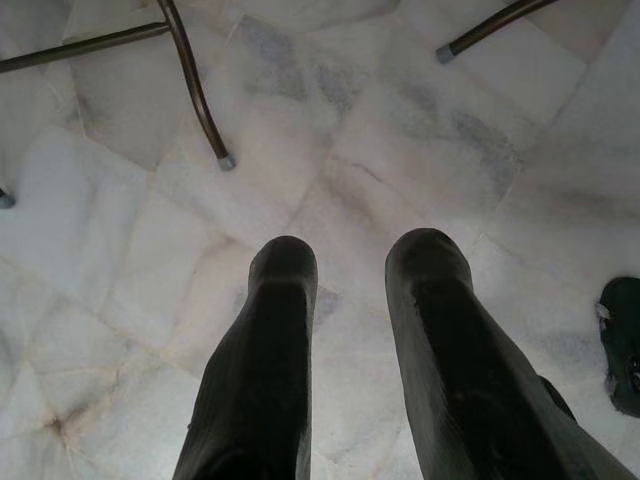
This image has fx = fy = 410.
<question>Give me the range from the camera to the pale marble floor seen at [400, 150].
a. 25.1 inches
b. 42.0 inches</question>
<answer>a</answer>
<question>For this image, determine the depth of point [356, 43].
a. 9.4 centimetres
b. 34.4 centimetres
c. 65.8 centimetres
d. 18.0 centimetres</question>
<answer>c</answer>
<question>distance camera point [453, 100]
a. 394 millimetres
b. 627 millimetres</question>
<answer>b</answer>
